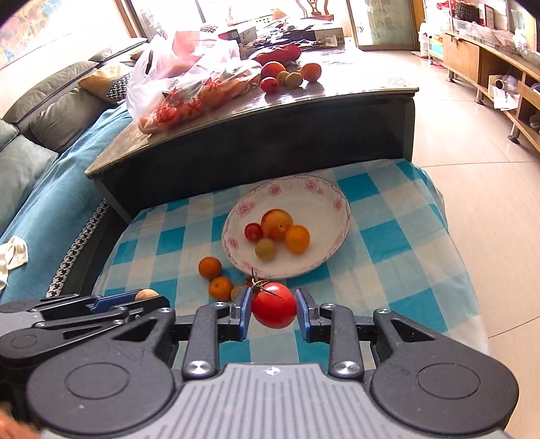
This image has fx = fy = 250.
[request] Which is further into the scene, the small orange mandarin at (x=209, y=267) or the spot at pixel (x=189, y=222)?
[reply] spot at pixel (x=189, y=222)
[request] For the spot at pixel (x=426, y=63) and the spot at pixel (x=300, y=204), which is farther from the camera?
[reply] spot at pixel (x=426, y=63)
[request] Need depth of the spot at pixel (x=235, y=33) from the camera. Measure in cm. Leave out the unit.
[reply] 52.3
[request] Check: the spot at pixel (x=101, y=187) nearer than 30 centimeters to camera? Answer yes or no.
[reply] No.
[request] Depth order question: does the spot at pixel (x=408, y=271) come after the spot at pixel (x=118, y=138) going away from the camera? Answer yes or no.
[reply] No.
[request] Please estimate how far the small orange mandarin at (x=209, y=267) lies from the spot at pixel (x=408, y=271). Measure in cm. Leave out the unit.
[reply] 25.8
